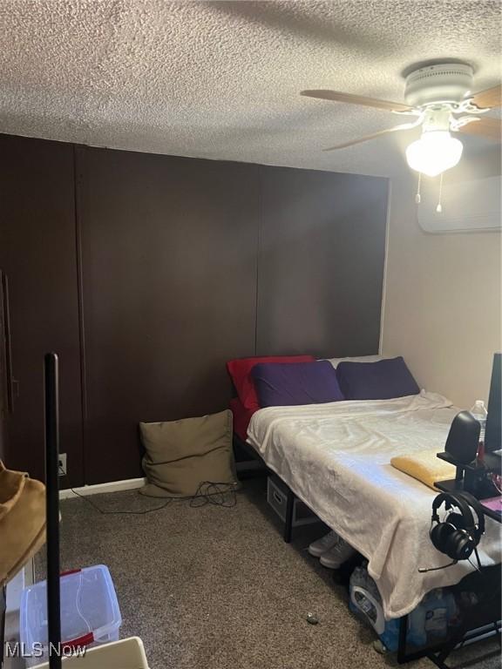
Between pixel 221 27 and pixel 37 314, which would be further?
pixel 37 314

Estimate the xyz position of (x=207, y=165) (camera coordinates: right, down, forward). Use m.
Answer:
(-0.29, -1.13, 3.25)

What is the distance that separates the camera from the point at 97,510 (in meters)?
2.99

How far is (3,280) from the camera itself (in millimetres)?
2326

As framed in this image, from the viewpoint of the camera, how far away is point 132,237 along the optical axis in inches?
123

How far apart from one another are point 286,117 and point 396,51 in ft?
2.55

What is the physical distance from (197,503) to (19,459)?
1.13m

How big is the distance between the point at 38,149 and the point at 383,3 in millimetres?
2205

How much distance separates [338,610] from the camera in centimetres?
219

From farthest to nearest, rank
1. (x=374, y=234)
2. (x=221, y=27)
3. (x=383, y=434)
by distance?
1. (x=374, y=234)
2. (x=383, y=434)
3. (x=221, y=27)

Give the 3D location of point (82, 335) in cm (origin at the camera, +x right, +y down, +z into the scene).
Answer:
(-106, 1, 306)

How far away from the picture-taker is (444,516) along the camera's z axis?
1844 mm

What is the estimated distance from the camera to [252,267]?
3441mm

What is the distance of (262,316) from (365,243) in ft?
3.33

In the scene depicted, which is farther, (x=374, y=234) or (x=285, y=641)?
(x=374, y=234)

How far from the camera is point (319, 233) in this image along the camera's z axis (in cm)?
359

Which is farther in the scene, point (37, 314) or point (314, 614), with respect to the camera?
point (37, 314)

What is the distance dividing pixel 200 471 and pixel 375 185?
247 cm

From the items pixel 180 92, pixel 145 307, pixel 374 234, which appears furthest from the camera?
pixel 374 234

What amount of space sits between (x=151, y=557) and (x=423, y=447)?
154 centimetres

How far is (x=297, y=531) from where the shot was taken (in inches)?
111

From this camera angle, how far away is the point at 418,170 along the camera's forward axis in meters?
1.85

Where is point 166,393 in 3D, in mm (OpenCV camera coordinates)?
(-578, 404, 3336)
